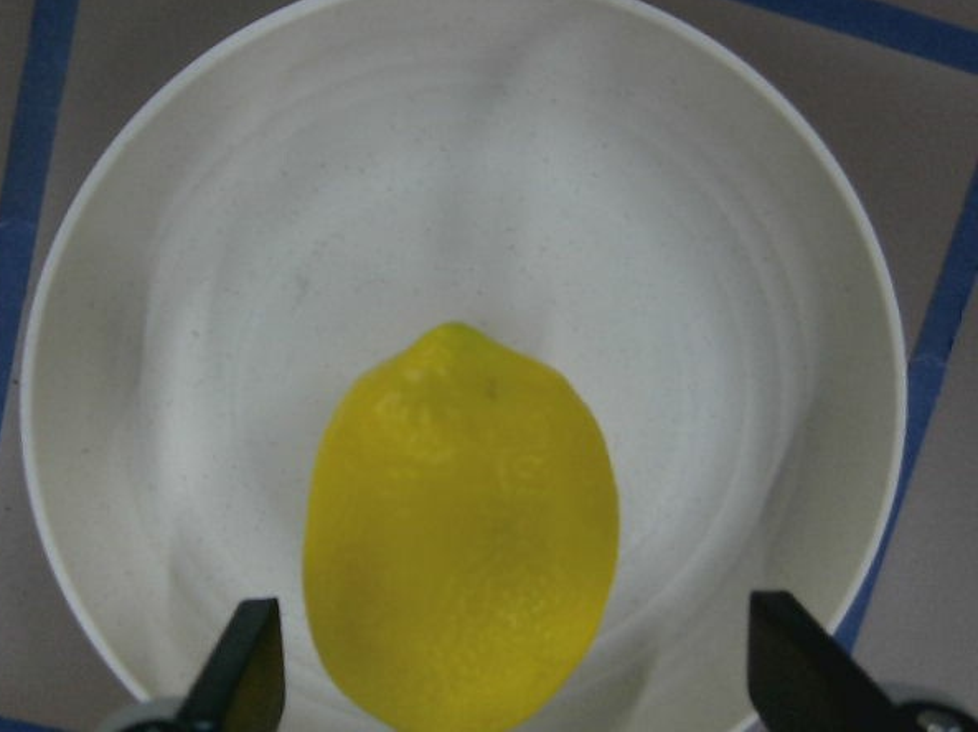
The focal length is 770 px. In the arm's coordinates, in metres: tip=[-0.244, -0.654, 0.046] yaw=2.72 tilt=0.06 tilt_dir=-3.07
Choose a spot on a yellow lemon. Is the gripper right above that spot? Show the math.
Yellow lemon: pixel (462, 538)
Where the gripper would land: (510, 612)
Gap right in the picture ≈ -0.011 m
Gap up in the picture ≈ 0.025 m
Picture right, in the arm's axes = (cos(yaw), sin(yaw)) = (cos(2.72), sin(2.72)) = (-0.912, 0.409)
Picture up, in the arm's axes = (-sin(yaw), cos(yaw)) = (-0.409, -0.912)
Move = gap right × picture right + gap up × picture up = -0.011 × (-0.912, 0.409) + 0.025 × (-0.409, -0.912) = (0.000, -0.027) m
Goal = tip + move = (-0.244, -0.654) + (0.000, -0.027) = (-0.244, -0.681) m
Length of the move = √(0.000² + (-0.027)²) = 0.027 m
Lined up (within 0.02 m)? 0.027 ≥ 0.02, so no
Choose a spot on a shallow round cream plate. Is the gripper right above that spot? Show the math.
Shallow round cream plate: pixel (521, 155)
Where the gripper would land: (510, 612)
Gap right in the picture ≈ 0.008 m
Gap up in the picture ≈ 0.099 m
Picture right, in the arm's axes = (cos(yaw), sin(yaw)) = (cos(2.72), sin(2.72)) = (-0.912, 0.409)
Picture up, in the arm's axes = (-sin(yaw), cos(yaw)) = (-0.409, -0.912)
Move = gap right × picture right + gap up × picture up = 0.008 × (-0.912, 0.409) + 0.099 × (-0.409, -0.912) = (-0.048, -0.087) m
Goal = tip + move = (-0.244, -0.654) + (-0.048, -0.087) = (-0.292, -0.741) m
Length of the move = √((-0.048)² + (-0.087)²) = 0.099 m
Lined up (within 0.02 m)? 0.099 ≥ 0.02, so no
